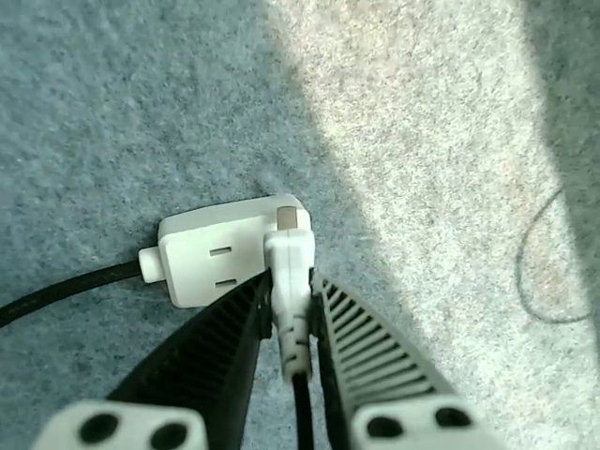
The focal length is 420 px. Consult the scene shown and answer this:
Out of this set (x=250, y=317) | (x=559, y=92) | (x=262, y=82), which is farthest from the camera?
(x=559, y=92)

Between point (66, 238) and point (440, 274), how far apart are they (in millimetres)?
150

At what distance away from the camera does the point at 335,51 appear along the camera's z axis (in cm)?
14.0

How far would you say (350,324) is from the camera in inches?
4.04

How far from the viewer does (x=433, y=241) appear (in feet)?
0.60

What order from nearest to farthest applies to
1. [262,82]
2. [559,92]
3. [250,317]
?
[250,317]
[262,82]
[559,92]

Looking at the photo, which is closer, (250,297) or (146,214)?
(250,297)

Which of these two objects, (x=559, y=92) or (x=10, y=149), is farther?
(x=559, y=92)

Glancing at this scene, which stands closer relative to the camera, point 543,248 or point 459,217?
point 459,217

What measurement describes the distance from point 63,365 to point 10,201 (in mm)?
67

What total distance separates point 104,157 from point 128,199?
1.5 centimetres

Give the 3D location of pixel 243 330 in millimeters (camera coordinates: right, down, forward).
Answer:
(-14, 26, 104)

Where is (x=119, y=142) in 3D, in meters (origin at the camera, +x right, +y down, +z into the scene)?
(-0.057, -0.026, 0.134)

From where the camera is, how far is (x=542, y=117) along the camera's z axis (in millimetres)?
172

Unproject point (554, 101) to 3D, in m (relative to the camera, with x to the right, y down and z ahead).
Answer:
(0.102, -0.050, 0.170)

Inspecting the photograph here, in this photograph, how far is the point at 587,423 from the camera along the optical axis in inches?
10.86

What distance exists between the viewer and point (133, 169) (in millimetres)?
138

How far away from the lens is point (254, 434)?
0.20 metres

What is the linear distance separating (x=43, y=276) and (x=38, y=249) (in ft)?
0.03

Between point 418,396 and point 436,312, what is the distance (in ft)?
0.42

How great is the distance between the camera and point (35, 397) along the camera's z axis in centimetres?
16.3

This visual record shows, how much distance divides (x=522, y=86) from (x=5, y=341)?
8.40 inches

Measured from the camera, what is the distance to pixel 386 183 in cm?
16.5
